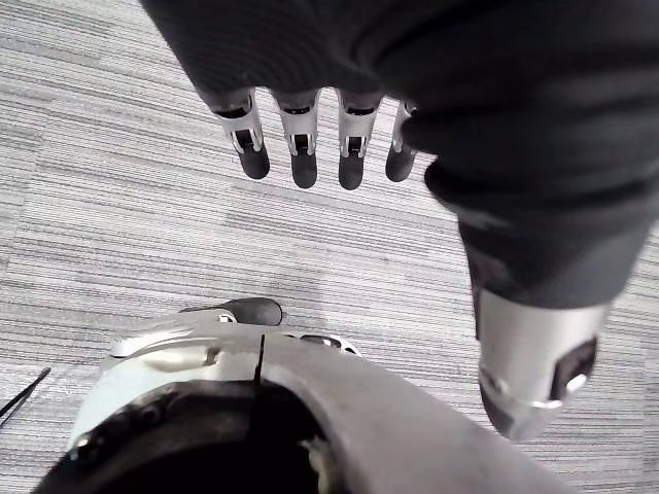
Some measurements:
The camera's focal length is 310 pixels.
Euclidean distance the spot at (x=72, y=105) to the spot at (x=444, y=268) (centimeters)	76.0
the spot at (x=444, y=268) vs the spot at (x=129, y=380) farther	spot at (x=444, y=268)
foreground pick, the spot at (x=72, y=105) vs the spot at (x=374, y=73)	spot at (x=374, y=73)
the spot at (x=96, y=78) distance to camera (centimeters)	54.9
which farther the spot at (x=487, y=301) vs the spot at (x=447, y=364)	spot at (x=447, y=364)
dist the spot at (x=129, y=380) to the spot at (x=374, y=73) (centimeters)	17.9
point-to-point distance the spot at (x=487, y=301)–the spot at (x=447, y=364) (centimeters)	64.8
